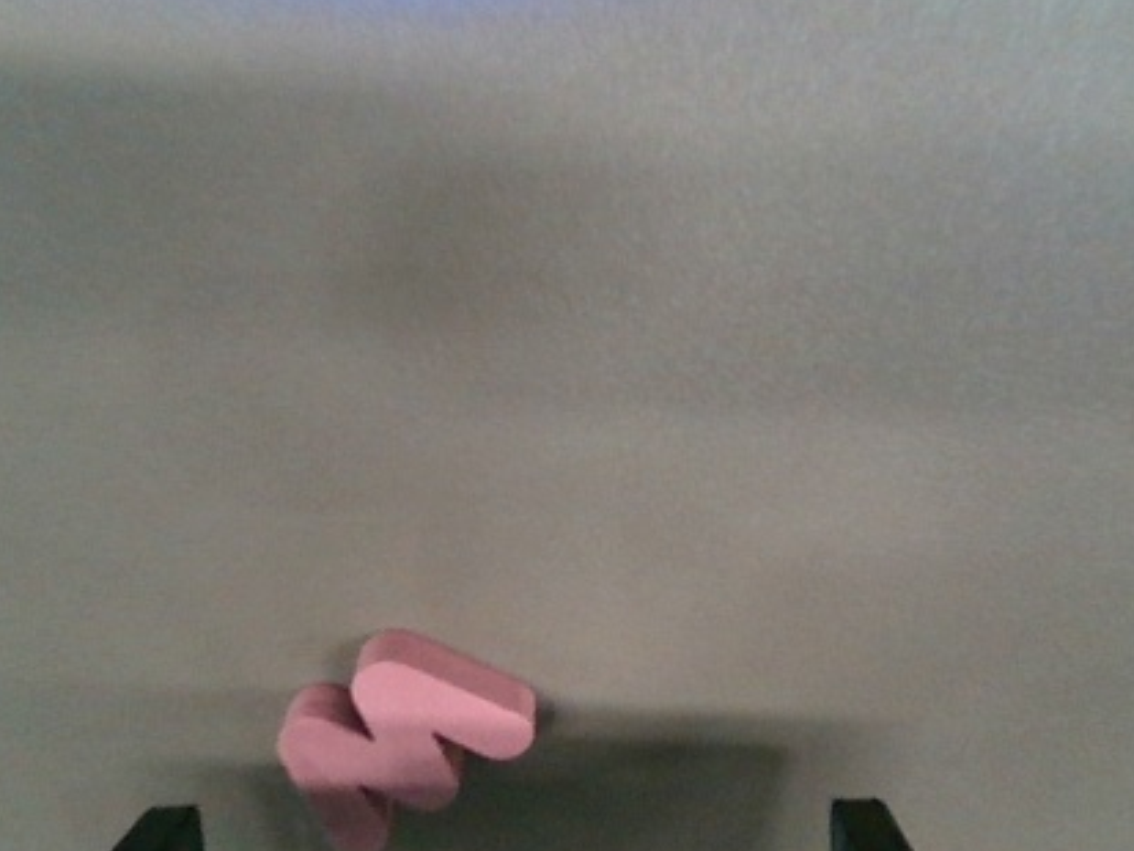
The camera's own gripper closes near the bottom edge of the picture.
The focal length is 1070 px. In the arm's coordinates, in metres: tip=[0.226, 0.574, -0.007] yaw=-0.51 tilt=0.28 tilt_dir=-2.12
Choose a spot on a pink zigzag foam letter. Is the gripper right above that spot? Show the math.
Pink zigzag foam letter: pixel (385, 742)
Where the gripper would land: (520, 816)
Gap right in the image ≈ -0.017 m
Gap up in the image ≈ 0.024 m
Image right, in the arm's axes = (cos(yaw), sin(yaw)) = (cos(-0.51), sin(-0.51)) = (0.873, -0.488)
Image up, in the arm's axes = (-sin(yaw), cos(yaw)) = (0.488, 0.873)
Move = gap right × image right + gap up × image up = -0.017 × (0.873, -0.488) + 0.024 × (0.488, 0.873) = (-0.003, 0.029) m
Target = tip + move = (0.226, 0.574) + (-0.003, 0.029) = (0.223, 0.603) m
Distance to move = √((-0.003)² + 0.029²) = 0.029 m
Lined up (within 0.02 m)? 0.029 ≥ 0.02, so no
